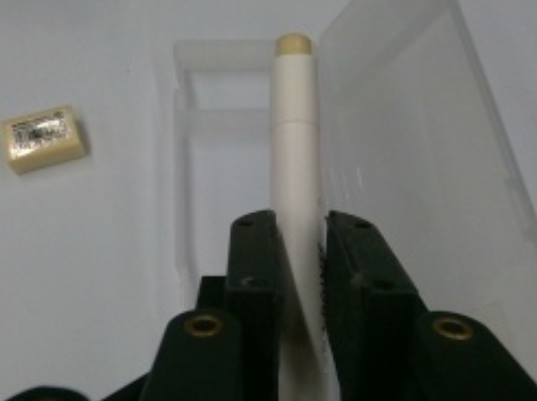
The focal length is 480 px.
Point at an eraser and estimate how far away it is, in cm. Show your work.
Position in the image: (40, 136)
Opposite edges: (5, 148), (77, 129)
Size in pixels = √((77 - 5)² + (148 - 129)²) = 74 px
Real size ≈ 3.2 cm
Depth = focal length · real size / size in pixels = 480 · 3.2 / 74 = 20.8 cm
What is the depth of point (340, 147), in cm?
22.8
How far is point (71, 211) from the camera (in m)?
0.21
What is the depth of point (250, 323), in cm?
7.1
